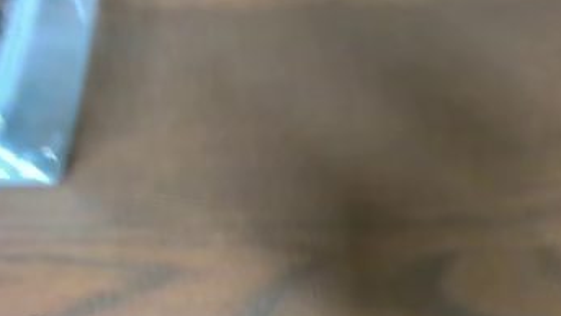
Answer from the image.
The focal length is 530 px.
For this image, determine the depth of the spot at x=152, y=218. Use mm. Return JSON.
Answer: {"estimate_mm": 313}
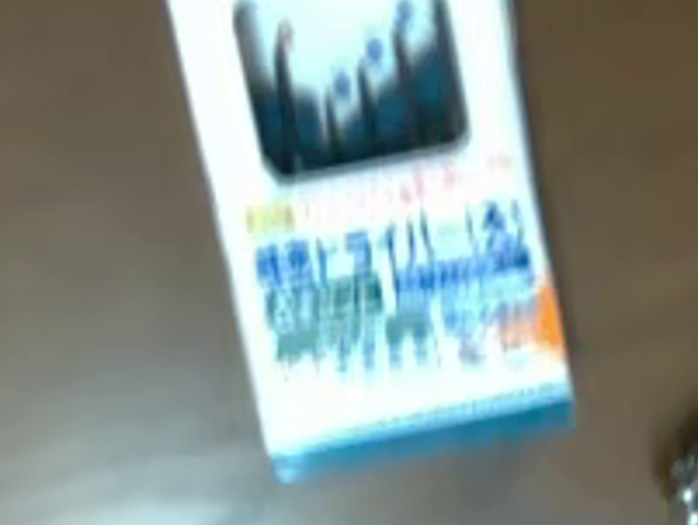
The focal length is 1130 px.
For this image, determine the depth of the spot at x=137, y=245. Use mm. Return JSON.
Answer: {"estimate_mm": 290}
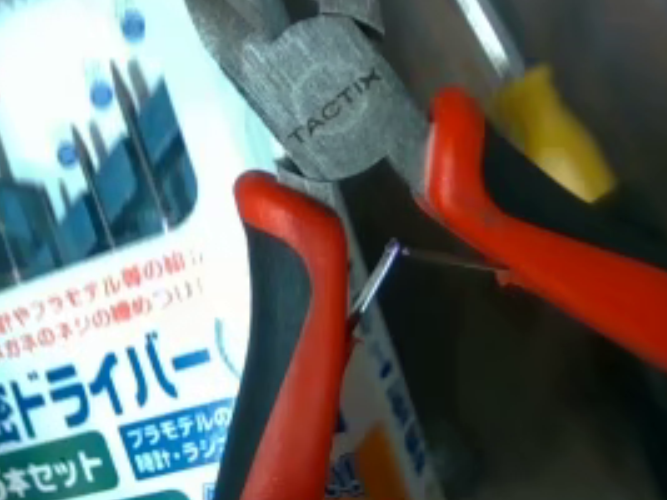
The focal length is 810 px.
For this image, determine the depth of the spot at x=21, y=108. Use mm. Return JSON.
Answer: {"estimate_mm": 112}
